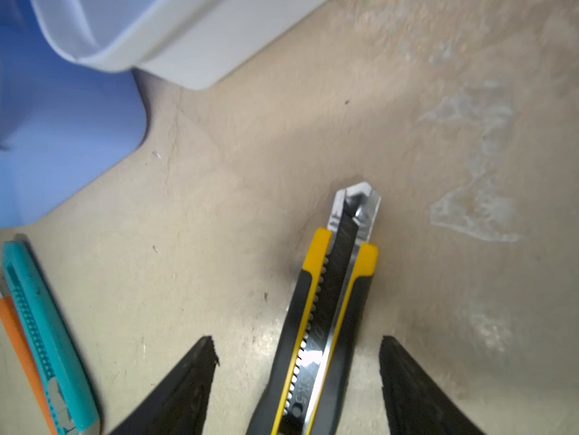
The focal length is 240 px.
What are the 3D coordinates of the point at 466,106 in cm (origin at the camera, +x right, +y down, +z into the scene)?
(7.0, -4.1, 9.4)

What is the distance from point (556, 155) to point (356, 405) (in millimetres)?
129

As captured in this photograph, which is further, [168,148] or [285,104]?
[168,148]

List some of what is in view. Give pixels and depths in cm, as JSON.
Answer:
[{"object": "white lid", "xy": [179, 44], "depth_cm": 9.0}, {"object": "yellow-and-black utility knife", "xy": [329, 301], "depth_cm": 10.8}]

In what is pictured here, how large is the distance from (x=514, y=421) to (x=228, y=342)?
0.437 feet

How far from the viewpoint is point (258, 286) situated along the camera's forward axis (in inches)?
5.18

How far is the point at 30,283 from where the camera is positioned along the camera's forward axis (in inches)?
7.25

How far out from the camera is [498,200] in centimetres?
9.3

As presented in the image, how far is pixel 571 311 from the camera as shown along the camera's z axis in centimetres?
8.8

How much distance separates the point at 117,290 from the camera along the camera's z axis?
6.59 inches

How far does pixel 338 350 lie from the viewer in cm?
10.5

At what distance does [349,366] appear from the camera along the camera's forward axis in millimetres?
106

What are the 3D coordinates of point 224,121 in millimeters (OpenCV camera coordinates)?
(-34, -47, 130)

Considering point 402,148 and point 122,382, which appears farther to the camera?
point 122,382

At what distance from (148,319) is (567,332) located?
0.207 m

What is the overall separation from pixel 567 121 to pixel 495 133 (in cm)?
2.2

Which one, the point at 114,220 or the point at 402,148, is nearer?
the point at 402,148

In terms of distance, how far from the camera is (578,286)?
0.284ft
